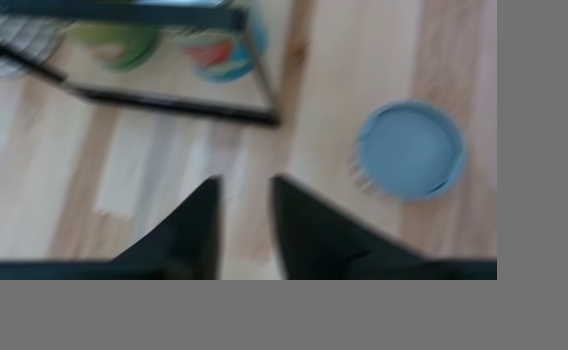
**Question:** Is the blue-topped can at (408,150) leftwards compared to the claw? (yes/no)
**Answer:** No.

